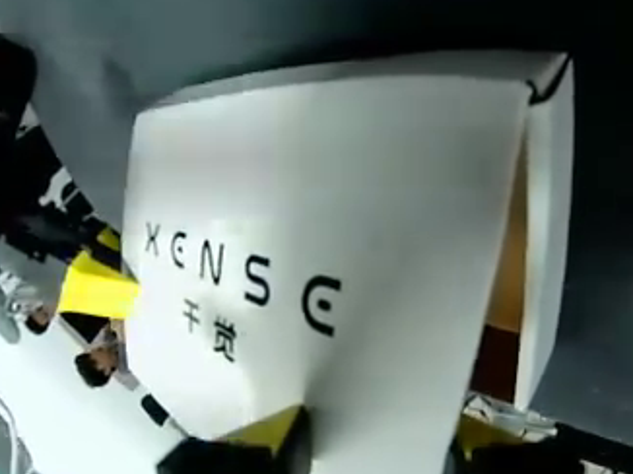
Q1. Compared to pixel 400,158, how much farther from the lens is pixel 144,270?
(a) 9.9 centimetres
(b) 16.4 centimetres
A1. a

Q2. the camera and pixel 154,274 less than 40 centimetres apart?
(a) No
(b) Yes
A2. b

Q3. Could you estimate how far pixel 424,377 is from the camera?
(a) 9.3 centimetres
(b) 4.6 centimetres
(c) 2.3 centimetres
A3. a

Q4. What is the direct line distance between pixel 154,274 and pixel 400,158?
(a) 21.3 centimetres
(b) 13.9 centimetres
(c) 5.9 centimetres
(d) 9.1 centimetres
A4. b

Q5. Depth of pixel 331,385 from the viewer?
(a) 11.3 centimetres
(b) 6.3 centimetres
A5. a

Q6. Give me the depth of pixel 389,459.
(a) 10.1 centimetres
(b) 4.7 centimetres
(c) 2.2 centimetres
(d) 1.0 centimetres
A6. a

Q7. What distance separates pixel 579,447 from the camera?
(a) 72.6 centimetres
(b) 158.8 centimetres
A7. a

